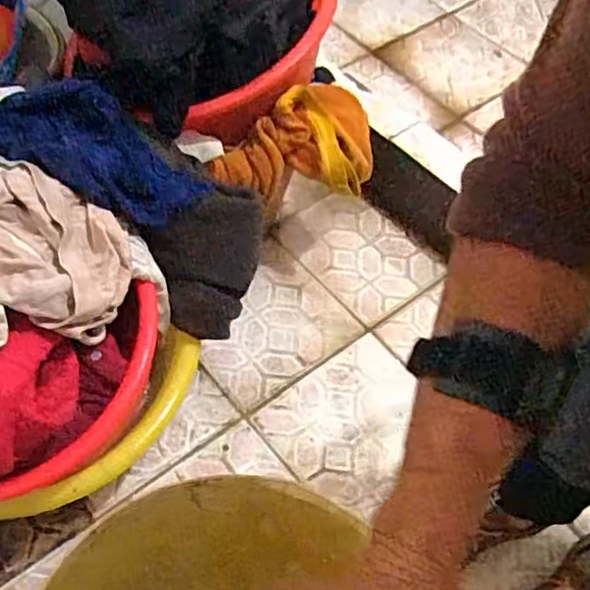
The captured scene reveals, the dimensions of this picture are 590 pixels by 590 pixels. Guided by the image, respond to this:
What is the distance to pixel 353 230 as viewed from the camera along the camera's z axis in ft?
3.766

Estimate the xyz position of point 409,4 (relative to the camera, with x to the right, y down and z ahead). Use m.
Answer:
(0.246, -0.647, 1.567)

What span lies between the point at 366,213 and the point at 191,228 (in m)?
0.522

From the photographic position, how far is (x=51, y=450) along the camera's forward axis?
1.956 ft

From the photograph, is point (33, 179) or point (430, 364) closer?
point (430, 364)

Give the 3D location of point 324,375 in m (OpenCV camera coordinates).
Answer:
(0.039, 0.126, 0.969)

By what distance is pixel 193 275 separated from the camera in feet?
2.410

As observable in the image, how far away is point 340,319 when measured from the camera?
1030 mm

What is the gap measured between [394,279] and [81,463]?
2.045 ft

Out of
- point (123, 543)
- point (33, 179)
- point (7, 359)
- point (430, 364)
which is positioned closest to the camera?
point (430, 364)

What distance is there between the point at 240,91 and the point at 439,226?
1.750 ft

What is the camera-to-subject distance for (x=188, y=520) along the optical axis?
459mm

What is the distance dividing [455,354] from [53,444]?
1.429ft

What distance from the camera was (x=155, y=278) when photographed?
0.701 m

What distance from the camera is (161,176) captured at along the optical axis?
73.9cm

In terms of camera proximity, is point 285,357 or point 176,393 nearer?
point 176,393

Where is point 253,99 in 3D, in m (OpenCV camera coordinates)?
(-0.056, -0.235, 0.814)

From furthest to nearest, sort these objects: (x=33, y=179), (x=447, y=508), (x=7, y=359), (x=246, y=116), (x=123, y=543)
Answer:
(x=246, y=116) → (x=33, y=179) → (x=7, y=359) → (x=123, y=543) → (x=447, y=508)

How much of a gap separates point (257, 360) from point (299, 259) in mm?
212

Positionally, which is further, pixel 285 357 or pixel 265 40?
pixel 285 357

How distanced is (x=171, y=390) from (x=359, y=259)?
1.562 ft

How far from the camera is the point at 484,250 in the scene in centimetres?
31.7

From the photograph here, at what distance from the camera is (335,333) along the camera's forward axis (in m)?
1.014
